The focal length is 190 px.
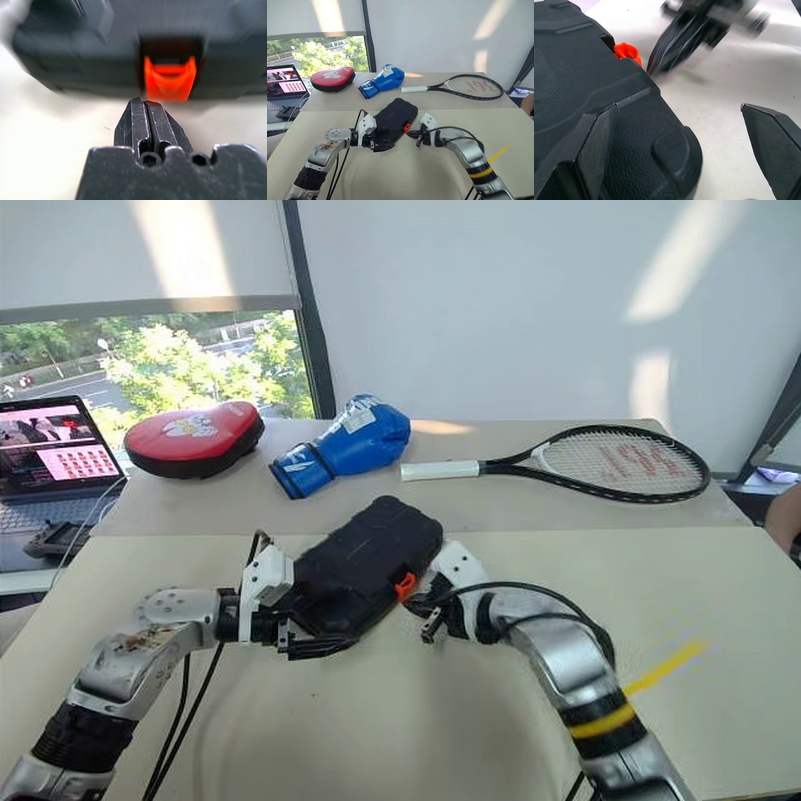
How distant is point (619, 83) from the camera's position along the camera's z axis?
13.3 centimetres

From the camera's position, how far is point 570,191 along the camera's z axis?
0.061 metres

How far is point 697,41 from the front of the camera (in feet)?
0.546

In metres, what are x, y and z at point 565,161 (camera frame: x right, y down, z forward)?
(-0.032, 0.020, 0.058)

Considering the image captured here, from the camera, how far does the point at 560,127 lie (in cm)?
11.0

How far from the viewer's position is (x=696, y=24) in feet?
0.525

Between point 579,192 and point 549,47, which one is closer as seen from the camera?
point 579,192

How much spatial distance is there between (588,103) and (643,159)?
0.048 metres

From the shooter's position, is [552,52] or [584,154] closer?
[584,154]

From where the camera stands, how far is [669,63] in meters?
0.163

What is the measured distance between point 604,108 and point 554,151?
0.103 feet

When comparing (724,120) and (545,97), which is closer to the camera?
(545,97)

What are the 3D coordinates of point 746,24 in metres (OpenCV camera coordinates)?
(0.062, -0.060, 0.144)

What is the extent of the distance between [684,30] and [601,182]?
0.135 meters

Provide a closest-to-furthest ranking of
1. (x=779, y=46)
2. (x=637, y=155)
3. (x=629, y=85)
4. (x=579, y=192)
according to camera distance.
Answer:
(x=579, y=192)
(x=637, y=155)
(x=629, y=85)
(x=779, y=46)

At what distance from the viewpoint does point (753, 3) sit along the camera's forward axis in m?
0.164

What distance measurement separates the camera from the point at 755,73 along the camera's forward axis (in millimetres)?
217

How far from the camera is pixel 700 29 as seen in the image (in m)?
0.160

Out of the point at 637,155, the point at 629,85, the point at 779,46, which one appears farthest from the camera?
the point at 779,46

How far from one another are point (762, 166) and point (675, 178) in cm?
4.3

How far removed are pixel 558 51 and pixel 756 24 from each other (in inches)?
6.34

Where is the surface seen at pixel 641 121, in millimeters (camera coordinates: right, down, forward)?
(-16, 13, 116)

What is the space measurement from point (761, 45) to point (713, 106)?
14.4 cm
